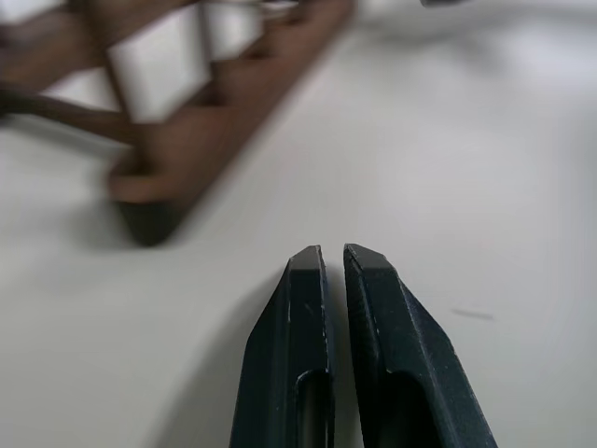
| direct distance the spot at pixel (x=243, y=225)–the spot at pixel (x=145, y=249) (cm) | 3 |
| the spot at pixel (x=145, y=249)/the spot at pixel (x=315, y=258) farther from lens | spot at pixel (x=145, y=249) |
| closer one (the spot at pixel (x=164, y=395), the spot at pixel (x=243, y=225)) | spot at pixel (x=164, y=395) |
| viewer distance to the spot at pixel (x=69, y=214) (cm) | 12 |
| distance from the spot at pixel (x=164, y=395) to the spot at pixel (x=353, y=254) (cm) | 6 |
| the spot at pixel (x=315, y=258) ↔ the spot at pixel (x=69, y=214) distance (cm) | 9 |
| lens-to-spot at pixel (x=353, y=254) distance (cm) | 9 |
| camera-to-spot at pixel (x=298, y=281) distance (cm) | 8 |
